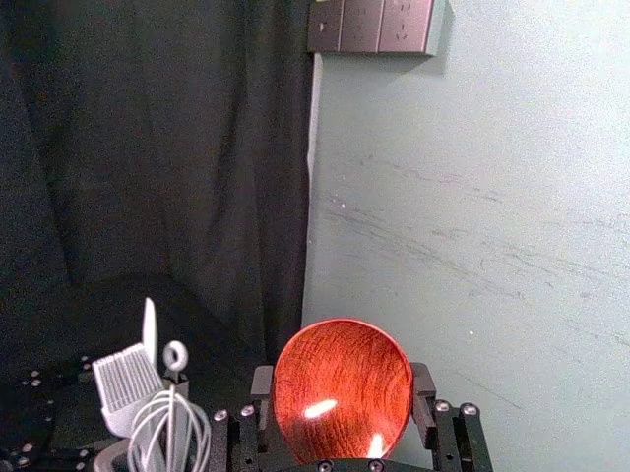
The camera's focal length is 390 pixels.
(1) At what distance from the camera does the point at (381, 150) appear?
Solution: 29 in
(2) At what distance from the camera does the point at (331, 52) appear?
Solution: 29 in
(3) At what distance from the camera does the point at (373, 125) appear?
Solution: 29 in
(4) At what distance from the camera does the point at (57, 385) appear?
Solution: 15 in
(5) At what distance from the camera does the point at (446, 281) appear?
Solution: 27 in
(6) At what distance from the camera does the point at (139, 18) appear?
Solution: 25 in
